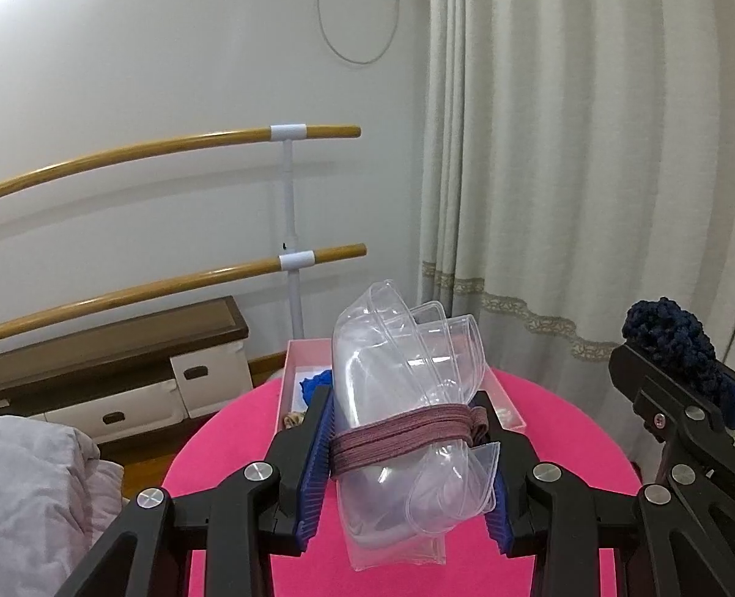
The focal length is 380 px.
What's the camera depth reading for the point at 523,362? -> ~137 cm.
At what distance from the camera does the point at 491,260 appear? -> ~136 cm.
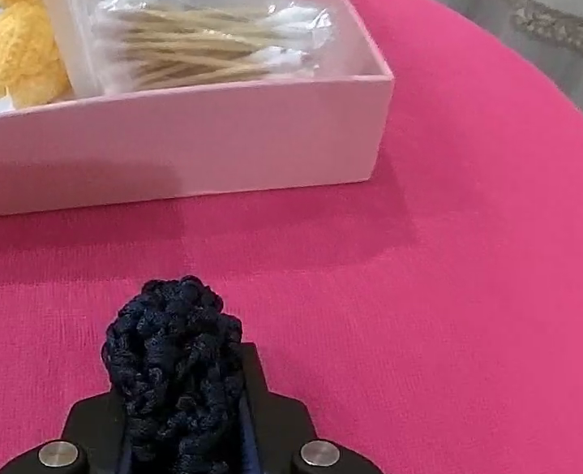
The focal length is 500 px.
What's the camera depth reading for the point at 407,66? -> ~21 cm.
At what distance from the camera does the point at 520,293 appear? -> ~15 cm.
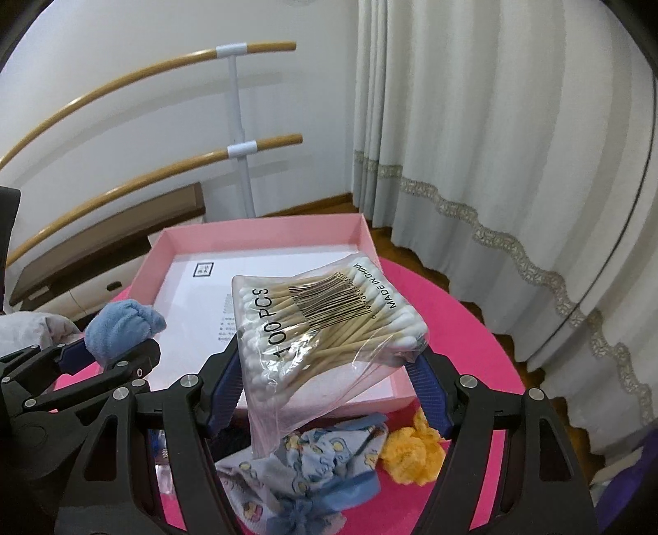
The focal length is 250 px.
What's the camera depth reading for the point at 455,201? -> ~87 cm.
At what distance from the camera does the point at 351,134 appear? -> ~135 cm.
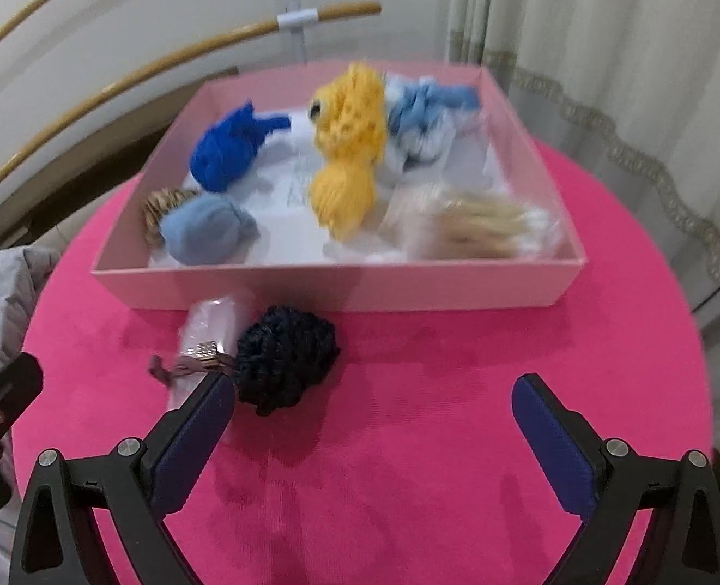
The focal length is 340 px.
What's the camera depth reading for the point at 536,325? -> ~16 cm.
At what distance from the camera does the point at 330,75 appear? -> ~25 cm.
